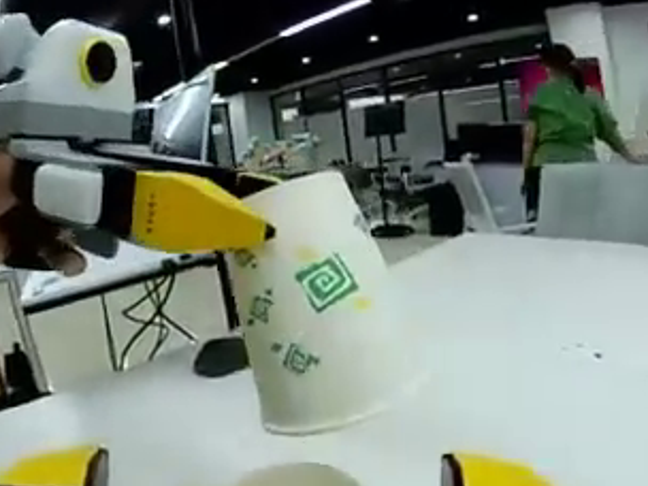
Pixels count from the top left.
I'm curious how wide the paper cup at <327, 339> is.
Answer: roughly 5.5 cm
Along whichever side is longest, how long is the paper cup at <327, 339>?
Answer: roughly 8.7 cm
